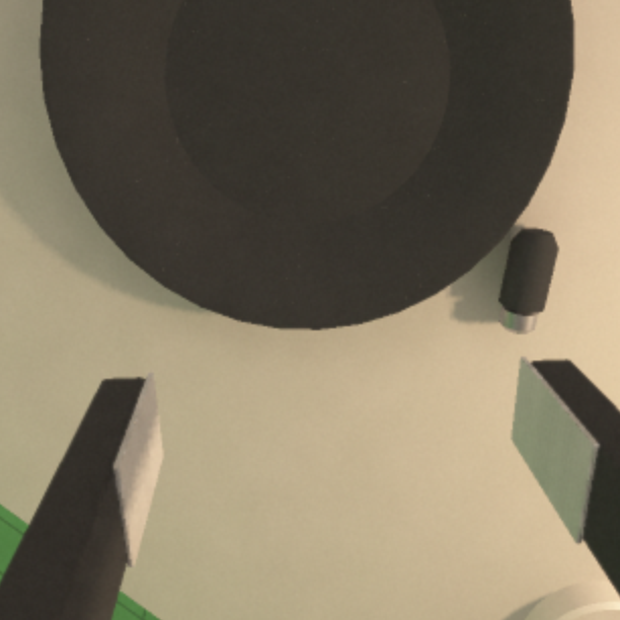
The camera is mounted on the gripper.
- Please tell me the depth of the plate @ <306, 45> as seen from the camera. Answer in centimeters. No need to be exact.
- Estimated at 28 cm.
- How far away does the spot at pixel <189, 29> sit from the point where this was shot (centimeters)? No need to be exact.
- Its depth is about 28 cm.
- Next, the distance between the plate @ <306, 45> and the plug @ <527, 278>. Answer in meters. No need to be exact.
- About 0.15 m, straight-line.
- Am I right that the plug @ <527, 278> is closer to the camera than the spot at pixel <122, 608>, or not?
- Yes
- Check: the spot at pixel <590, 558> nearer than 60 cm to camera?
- Yes
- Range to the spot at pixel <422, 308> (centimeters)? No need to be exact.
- 34 cm.
